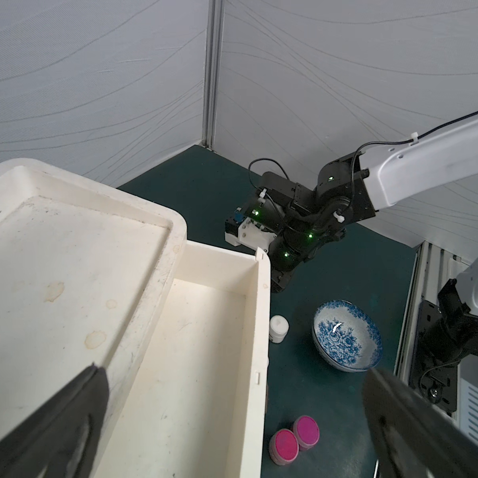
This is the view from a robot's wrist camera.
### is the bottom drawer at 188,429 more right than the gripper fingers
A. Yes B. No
B

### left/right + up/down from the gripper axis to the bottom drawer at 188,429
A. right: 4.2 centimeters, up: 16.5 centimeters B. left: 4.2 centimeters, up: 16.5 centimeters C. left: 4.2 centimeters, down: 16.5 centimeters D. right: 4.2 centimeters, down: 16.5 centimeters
C

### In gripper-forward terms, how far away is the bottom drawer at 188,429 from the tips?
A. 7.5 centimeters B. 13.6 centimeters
A

